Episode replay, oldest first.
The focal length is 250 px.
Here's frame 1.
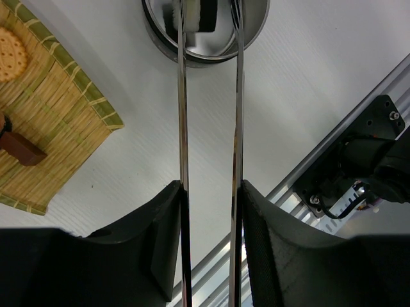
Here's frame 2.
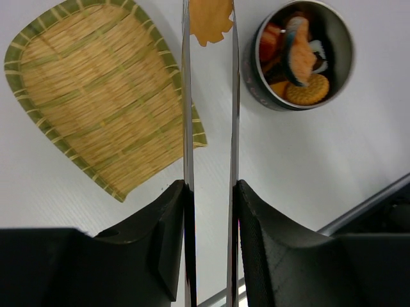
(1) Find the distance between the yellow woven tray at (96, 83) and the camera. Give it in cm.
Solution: 29.9 centimeters
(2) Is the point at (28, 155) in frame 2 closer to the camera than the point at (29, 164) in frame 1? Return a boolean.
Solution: false
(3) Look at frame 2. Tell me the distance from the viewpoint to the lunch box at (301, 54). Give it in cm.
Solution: 27.1 centimeters
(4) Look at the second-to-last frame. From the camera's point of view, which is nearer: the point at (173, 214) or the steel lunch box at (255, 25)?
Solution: the point at (173, 214)
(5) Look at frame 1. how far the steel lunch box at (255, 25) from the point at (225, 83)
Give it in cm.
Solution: 7.7 centimeters
